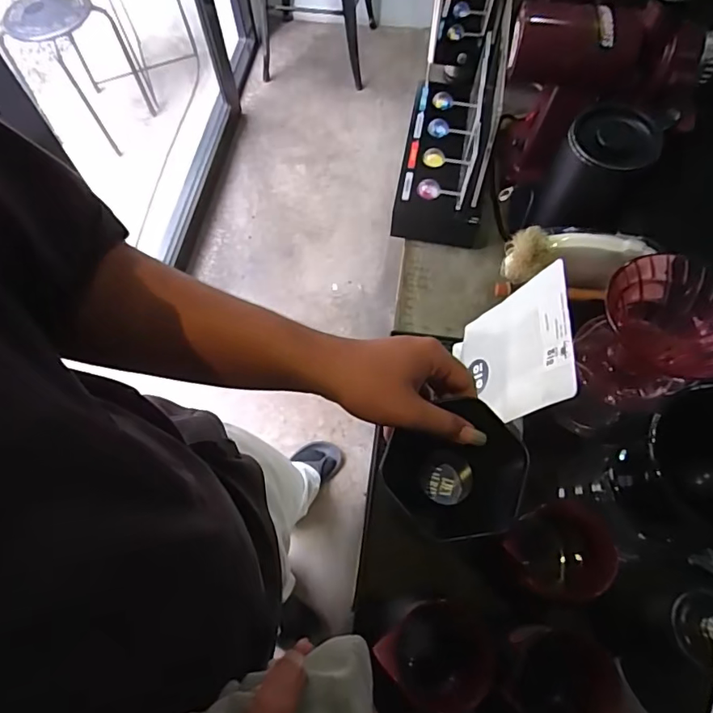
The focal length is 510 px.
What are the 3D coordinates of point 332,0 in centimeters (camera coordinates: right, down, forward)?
(-9.6, -143.6, 205.5)

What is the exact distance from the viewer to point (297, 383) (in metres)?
0.384

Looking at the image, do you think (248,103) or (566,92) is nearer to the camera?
(566,92)

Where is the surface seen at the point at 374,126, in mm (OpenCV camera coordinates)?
(70, -891, 1975)

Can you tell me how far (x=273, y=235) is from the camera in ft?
5.677

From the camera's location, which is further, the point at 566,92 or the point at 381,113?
the point at 381,113

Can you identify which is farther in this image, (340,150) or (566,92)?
(340,150)

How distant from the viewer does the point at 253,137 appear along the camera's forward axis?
191.5 centimetres

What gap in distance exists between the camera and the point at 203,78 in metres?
1.984

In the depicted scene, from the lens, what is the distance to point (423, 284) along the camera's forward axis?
650 millimetres

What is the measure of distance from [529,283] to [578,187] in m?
0.567

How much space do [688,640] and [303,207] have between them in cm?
164.5

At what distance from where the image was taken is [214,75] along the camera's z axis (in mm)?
1932

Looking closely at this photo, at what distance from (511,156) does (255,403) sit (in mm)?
993

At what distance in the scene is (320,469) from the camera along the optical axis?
135.3cm

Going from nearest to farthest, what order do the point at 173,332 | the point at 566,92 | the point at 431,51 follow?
1. the point at 173,332
2. the point at 566,92
3. the point at 431,51

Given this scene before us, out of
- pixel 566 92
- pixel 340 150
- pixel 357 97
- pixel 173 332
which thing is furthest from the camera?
pixel 357 97

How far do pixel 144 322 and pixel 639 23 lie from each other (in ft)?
1.952

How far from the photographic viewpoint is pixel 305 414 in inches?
56.55

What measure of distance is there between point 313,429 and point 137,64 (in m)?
1.608

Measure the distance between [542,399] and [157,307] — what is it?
0.309 m

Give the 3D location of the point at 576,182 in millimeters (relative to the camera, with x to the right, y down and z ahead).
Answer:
(401, -317, 928)

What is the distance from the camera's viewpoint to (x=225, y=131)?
6.218ft
